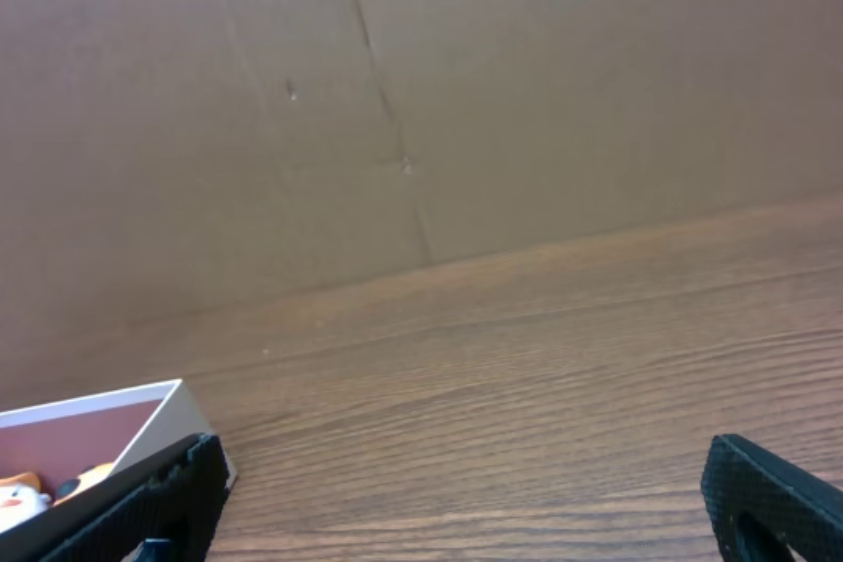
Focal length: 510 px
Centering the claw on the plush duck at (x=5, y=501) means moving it thirty-one centimetres to the left and twenty-one centimetres down.
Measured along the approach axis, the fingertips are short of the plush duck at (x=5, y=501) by eighteen centimetres.
